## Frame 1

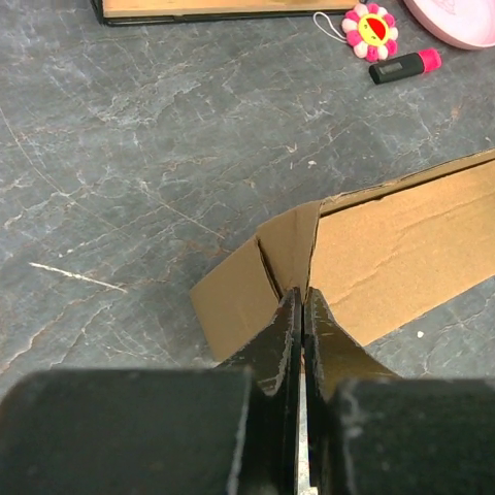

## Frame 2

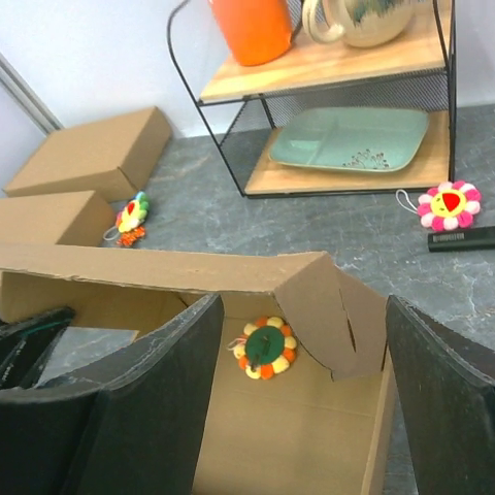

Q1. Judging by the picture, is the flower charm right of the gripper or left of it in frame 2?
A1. right

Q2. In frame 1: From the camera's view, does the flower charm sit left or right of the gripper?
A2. right

